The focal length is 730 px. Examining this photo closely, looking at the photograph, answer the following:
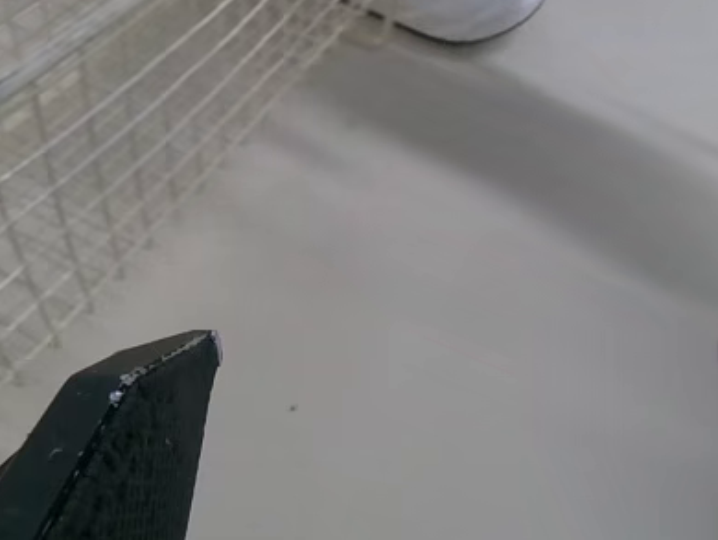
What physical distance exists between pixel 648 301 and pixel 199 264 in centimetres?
16.5

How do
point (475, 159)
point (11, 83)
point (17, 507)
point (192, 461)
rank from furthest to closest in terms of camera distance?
point (475, 159)
point (11, 83)
point (192, 461)
point (17, 507)

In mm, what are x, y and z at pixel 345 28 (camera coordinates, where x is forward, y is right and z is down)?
(332, -6, -108)

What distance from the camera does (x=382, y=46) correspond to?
0.330 metres

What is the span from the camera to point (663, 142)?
1.089 feet

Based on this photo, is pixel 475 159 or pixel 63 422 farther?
pixel 475 159

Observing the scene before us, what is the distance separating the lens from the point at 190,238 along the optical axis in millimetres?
251

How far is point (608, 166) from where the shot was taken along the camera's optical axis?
31.3cm

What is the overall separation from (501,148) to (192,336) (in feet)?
0.772

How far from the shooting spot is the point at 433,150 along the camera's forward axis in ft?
0.979

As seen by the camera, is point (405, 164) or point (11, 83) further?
point (405, 164)

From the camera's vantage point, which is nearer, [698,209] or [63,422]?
[63,422]

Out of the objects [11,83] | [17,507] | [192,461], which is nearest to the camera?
[17,507]

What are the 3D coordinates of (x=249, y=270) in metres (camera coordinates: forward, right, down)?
(0.247, -0.036, 0.000)

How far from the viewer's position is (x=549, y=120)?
0.325m

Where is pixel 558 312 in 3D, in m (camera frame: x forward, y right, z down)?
(0.259, 0.073, 0.015)

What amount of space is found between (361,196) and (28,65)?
0.149 m

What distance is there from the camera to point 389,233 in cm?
26.8

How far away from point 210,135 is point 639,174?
0.601 feet

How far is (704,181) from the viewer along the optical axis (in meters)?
0.321

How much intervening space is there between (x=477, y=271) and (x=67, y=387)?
7.93 inches

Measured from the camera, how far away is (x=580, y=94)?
1.119ft

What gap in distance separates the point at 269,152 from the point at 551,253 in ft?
0.375
